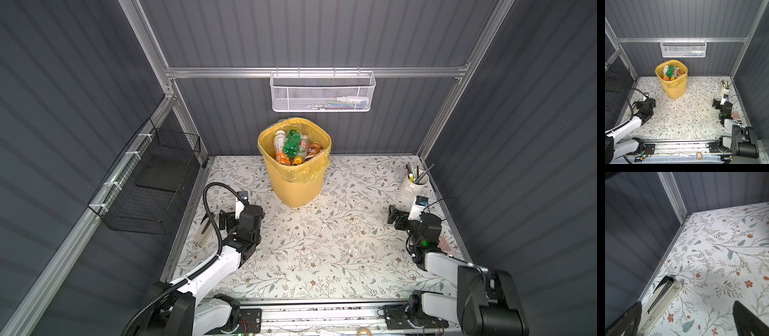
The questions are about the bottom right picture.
Seen from the camera, the cream stapler located at (x=663, y=297) lies at a depth of 0.24 meters.
